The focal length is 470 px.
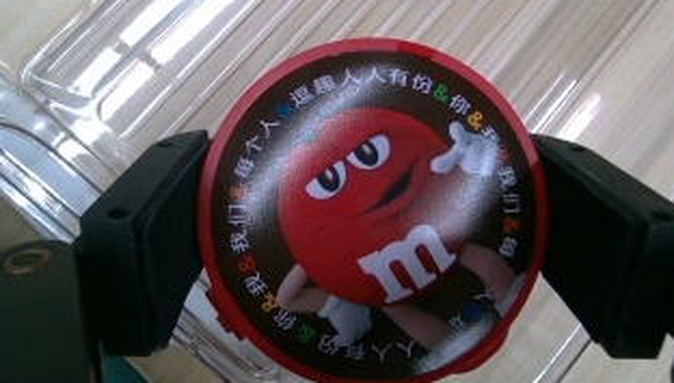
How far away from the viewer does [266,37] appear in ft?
0.543

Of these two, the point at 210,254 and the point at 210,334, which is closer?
the point at 210,254

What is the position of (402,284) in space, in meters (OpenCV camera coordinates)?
(0.011, 0.015, 0.077)

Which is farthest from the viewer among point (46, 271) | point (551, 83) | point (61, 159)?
point (551, 83)

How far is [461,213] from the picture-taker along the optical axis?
7.9 centimetres

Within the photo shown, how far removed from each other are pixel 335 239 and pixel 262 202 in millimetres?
14

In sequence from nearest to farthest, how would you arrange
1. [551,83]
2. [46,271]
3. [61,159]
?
1. [46,271]
2. [61,159]
3. [551,83]

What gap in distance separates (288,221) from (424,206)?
0.023 m

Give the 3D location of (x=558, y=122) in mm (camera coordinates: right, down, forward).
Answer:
(85, -27, 178)

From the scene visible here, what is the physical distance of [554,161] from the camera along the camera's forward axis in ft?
0.293

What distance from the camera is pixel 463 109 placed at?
3.18 inches

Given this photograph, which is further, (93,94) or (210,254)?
(93,94)

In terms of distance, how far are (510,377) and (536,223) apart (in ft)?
0.377

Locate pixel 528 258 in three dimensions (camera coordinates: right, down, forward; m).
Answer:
(0.033, 0.011, 0.081)

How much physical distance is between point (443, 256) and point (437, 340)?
0.014 m

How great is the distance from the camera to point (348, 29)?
0.555 feet

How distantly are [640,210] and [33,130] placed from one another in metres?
0.173

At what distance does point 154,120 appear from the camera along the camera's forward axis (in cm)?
16.1

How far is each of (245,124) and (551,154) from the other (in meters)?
0.059

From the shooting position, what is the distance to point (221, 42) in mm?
164

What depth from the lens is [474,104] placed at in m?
0.081

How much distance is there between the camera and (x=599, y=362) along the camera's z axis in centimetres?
17.9

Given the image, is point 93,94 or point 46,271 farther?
point 93,94
